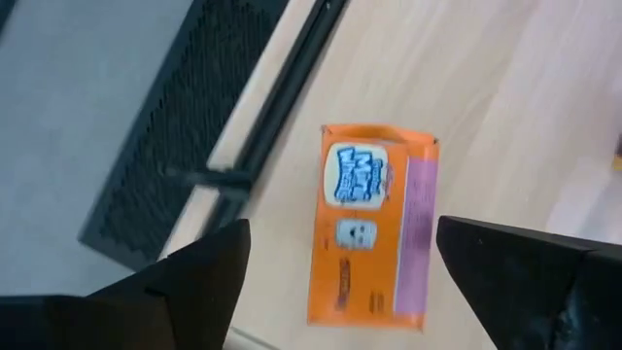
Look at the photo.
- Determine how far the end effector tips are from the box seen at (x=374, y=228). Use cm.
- Approx. 1.1 centimeters
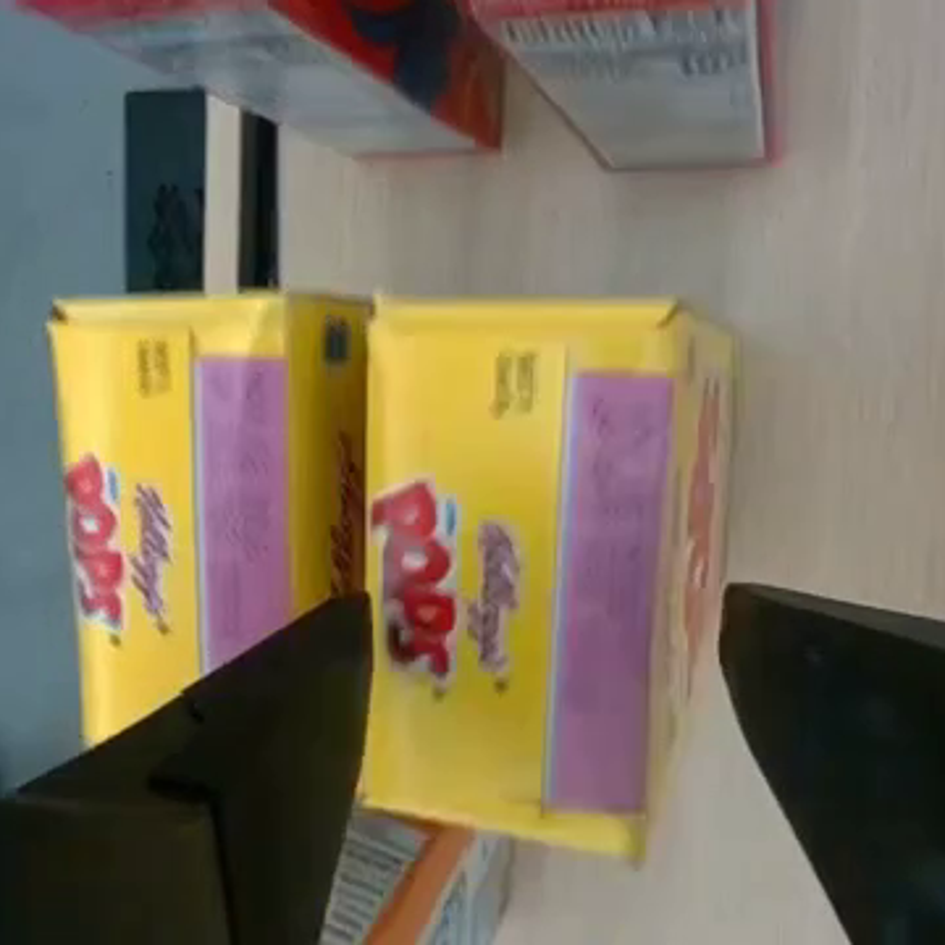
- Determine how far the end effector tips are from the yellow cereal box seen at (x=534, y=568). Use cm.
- Approx. 1.2 centimeters
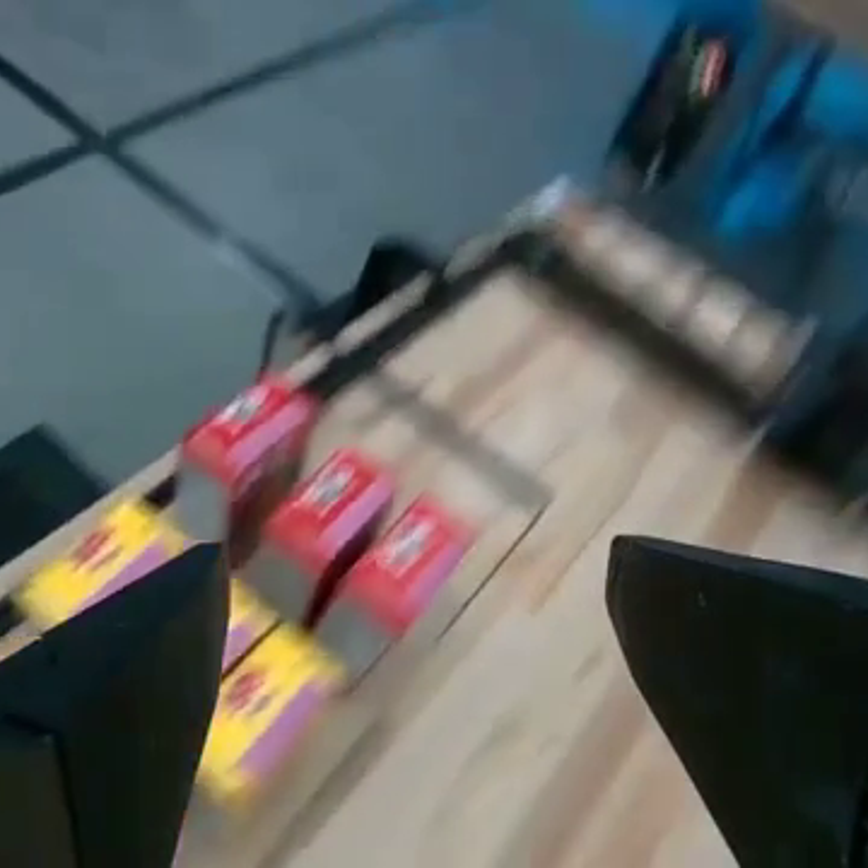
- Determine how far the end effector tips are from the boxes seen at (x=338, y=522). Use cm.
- Approx. 30.0 centimeters
